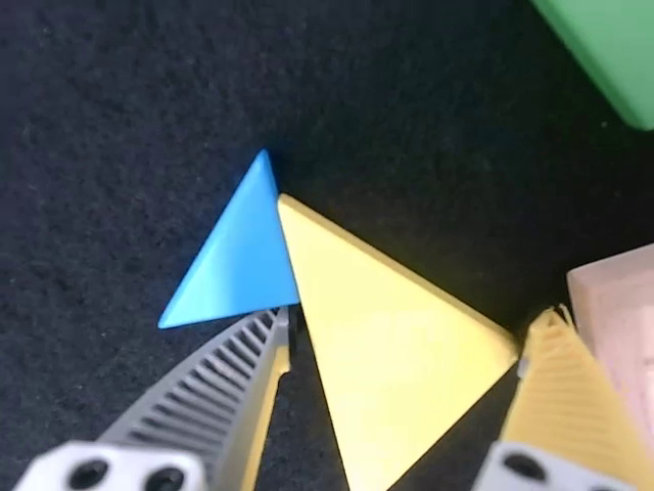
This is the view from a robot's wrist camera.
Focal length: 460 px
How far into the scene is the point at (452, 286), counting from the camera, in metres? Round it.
Approximately 0.10 m.
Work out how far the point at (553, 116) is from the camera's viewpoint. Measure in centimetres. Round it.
9 cm, roughly.
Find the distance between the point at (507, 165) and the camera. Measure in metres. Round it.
Looks like 0.09 m.
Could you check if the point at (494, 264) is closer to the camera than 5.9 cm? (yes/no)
No.
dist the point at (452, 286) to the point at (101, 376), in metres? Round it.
That's roughly 0.09 m.
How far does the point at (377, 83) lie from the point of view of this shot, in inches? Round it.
Depth: 3 in.
